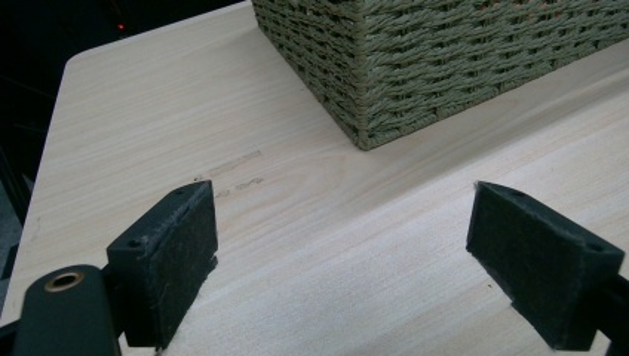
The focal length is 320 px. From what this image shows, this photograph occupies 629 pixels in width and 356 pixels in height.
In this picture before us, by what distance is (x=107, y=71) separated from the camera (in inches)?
14.45

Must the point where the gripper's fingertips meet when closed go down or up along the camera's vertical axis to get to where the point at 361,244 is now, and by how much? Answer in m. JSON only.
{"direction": "down", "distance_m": 0.029}

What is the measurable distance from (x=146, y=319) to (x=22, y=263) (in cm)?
20.2

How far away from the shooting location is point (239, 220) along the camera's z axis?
0.200 meters

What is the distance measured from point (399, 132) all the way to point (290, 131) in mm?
82

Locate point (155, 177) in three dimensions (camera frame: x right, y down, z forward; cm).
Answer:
(-11.8, -0.1, 23.8)

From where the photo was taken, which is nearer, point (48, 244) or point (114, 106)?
point (48, 244)

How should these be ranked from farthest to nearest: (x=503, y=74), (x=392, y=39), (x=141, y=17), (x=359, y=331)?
(x=141, y=17)
(x=503, y=74)
(x=392, y=39)
(x=359, y=331)

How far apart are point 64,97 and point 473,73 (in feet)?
1.300

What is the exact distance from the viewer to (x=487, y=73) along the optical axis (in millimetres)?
220

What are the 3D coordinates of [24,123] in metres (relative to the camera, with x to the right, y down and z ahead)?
(-0.918, -0.172, 1.010)

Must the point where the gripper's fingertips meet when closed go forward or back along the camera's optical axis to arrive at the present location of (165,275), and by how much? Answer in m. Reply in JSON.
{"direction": "back", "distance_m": 0.042}

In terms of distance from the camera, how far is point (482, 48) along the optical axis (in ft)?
0.673

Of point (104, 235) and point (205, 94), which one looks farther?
point (205, 94)

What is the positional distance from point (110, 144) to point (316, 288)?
0.224m

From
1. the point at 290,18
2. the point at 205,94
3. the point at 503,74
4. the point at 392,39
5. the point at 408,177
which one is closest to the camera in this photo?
the point at 392,39

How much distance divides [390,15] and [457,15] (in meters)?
0.046

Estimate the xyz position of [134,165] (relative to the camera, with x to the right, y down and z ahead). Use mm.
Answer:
(-141, -10, 250)

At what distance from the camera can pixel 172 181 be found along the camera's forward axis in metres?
0.232

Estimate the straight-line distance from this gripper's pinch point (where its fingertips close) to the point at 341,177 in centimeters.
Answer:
9.8

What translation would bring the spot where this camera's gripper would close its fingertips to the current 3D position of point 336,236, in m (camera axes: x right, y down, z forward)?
(0.002, 0.026, 0.069)

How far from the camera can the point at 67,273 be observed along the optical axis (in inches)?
2.54

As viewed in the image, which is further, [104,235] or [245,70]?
[245,70]

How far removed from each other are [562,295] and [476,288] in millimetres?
93

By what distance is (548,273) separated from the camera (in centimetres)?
7.1

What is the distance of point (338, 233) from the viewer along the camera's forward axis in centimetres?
18.4

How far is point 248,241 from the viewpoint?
0.190m
